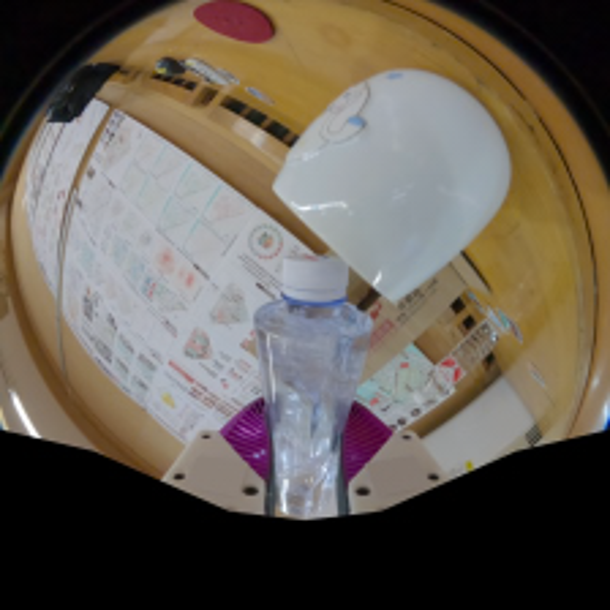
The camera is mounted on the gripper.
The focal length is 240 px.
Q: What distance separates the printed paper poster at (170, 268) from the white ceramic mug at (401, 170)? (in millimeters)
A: About 708 mm
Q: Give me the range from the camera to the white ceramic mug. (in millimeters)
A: About 66 mm
